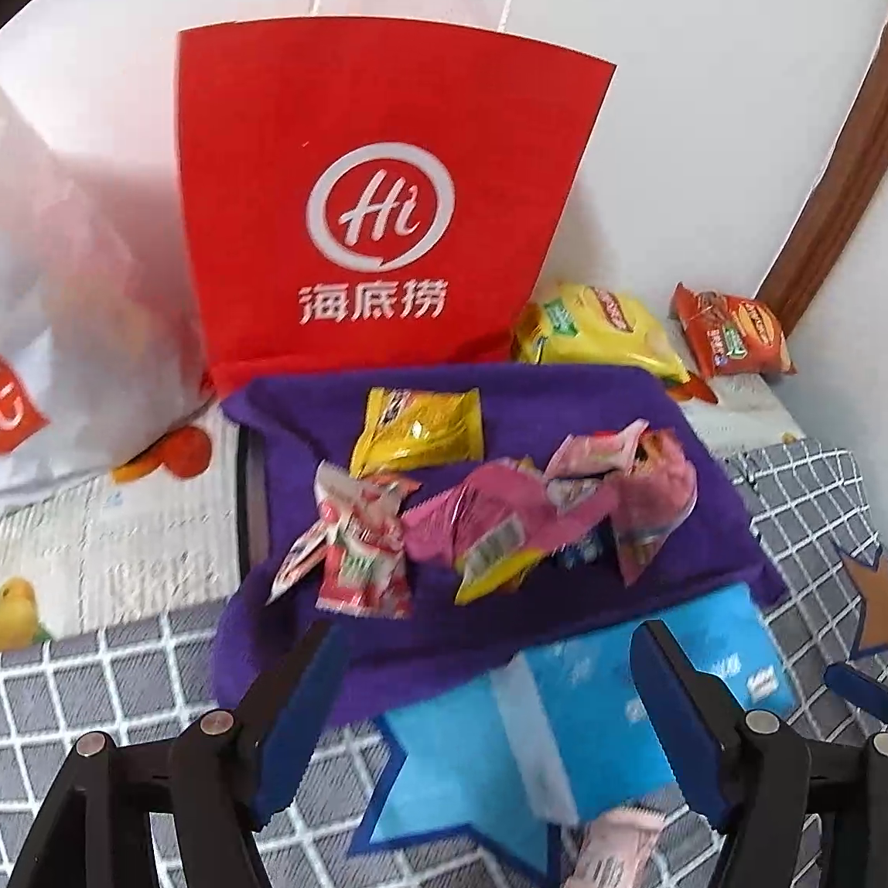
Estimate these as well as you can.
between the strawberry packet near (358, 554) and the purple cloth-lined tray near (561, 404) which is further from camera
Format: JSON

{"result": "purple cloth-lined tray"}

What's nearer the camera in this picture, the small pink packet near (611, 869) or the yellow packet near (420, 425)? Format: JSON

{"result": "small pink packet"}

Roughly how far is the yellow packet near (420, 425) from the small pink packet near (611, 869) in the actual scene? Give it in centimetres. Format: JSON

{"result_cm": 27.4}

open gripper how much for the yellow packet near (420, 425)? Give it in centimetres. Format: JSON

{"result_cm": 4.9}

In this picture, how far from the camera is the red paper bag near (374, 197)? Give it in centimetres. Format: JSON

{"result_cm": 21.9}

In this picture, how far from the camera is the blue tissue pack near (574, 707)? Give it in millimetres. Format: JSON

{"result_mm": 197}

